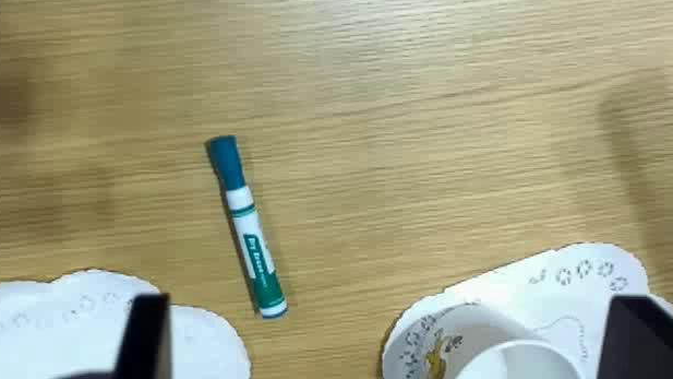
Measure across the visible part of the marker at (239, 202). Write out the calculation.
Real size ≈ 13.3 cm
Opposite edges: (219, 136), (274, 317)
Size in the image = √((274 - 219)² + (317 - 136)²) = 189 px
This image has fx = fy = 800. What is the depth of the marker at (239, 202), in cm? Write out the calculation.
Distance = focal length · real size / size in the image = 800 · 13.3 / 189 = 56.3 cm
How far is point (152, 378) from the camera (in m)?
0.127
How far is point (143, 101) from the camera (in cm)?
52.6
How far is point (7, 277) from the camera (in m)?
0.554
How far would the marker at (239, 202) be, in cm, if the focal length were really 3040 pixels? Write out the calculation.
Distance = focal length · real size / size in the image = 3040 · 13.3 / 189 = 213.9 cm
